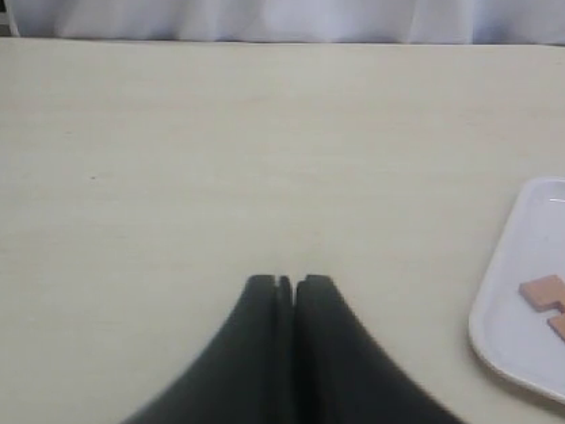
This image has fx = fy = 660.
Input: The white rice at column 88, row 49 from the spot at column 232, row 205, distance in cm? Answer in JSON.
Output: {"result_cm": null}
Input: Which is further into the scene, the spot at column 45, row 210 or the spot at column 229, row 290? Answer in JSON.
Output: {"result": "spot at column 45, row 210"}
Input: tray visible? Answer in JSON.
Output: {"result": true}
Input: What depth would a depth sensor at the camera report for the spot at column 500, row 61 in cm? Answer in JSON.
Output: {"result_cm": 64.0}
